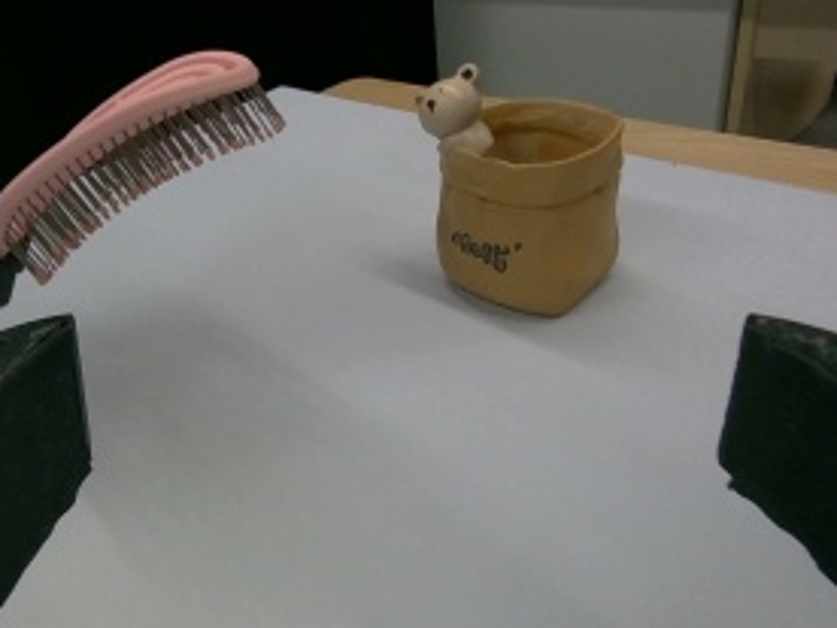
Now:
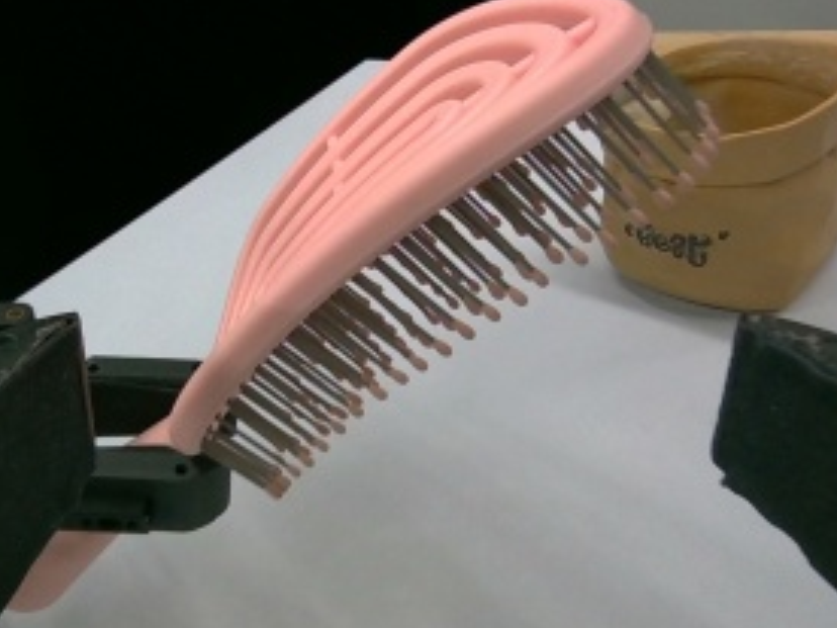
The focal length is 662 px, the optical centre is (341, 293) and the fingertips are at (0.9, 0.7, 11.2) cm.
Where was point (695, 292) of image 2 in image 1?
[500, 295]
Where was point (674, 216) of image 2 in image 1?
[484, 227]
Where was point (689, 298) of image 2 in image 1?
[497, 301]
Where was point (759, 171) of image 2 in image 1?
[540, 196]
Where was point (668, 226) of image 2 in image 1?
[480, 235]
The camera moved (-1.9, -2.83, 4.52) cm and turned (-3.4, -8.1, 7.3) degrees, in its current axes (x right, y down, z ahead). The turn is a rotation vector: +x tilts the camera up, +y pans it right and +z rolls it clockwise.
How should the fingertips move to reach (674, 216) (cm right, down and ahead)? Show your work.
In image 1: (484, 227)
Lens distortion: small
With the camera's turn undone = (484, 227) rotated by (3.4, 8.1, -7.3) degrees = (574, 159)
Disparity in x = 574 − 674 = -100 px
Pixels from centre = 574 − 341 = 233 px
Depth = (focal length × move right − pixels from centre × move ahead) / disparity = (662 × (-1.9) − 233 × 4.52) / (-100) = (-1257.8 − 1053.16) / (-100) = -2310.96 / (-100) = 23.1 cm
Right of the camera = (x − centre x) × depth / focal length = (674 − 341) × 23.1 / 662 = 11.6 cm
Down from the camera = (y − centre y) × depth / focal length = (216 − 293) × 23.1 / 662 = -2.7 cm
From the fingertips = (right, down, depth) − fingertips = (11.6, -2.7, 23.1) − (0.9, 0.7, 11.2) = (10.7, -3.4, 11.9) cm
Between the fingers? no
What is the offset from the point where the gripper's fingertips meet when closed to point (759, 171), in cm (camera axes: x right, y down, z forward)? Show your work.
In image 1: (540, 196)
Lens distortion: small
With the camera's turn undone = (540, 196) rotated by (3.4, 8.1, -7.3) degrees = (632, 117)
Disparity in x = 632 − 759 = -127 px
Pixels from centre = 632 − 341 = 291 px
Depth = (focal length × move right − pixels from centre × move ahead) / disparity = (662 × (-1.9) − 291 × 4.52) / (-127) = (-1257.8 − 1315.32) / (-127) = -2573.12 / (-127) = 20.3 cm
Right of the camera ≈ 13.0 cm
Down from the camera ≈ -3.8 cm
From the fingertips = (right, down, depth) − fingertips = (13.0, -3.8, 20.3) − (0.9, 0.7, 11.2) = (12.1, -4.5, 9.1) cm
Between the fingers? no
